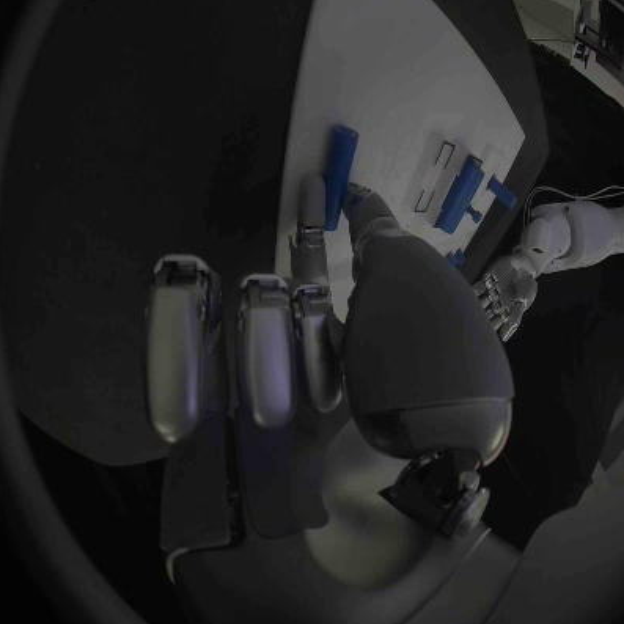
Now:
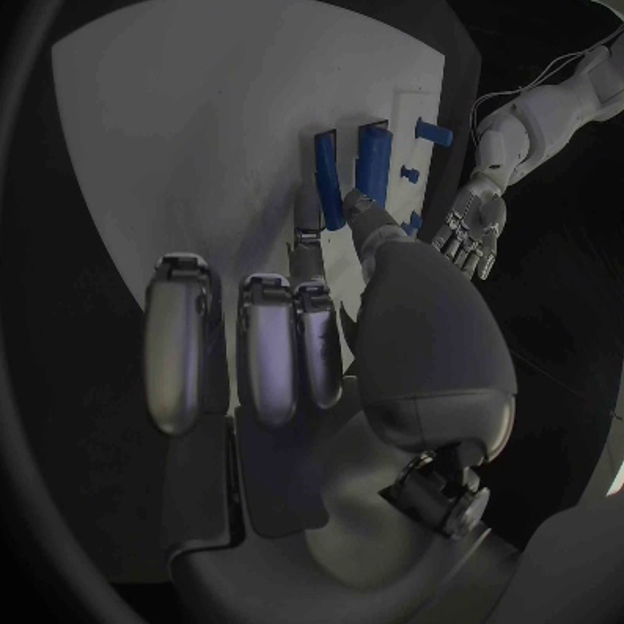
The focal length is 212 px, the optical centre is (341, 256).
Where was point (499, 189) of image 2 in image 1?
[534, 271]
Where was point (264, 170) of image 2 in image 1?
[404, 142]
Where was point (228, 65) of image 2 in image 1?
[420, 56]
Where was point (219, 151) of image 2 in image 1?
[391, 106]
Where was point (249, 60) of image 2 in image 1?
[430, 62]
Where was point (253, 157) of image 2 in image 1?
[404, 128]
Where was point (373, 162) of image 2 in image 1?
[467, 185]
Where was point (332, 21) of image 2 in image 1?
[476, 70]
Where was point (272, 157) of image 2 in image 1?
[412, 137]
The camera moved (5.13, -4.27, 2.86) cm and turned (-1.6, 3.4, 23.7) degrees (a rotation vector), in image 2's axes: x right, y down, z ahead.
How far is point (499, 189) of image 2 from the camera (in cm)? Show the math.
Match in image 1: (534, 271)
Lens distortion: too large to triangulate
Estimated depth ~ 31.5 cm
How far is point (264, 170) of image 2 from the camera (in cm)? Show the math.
Match in image 1: (404, 142)
Lens distortion: too large to triangulate
Estimated depth ~ 11.5 cm
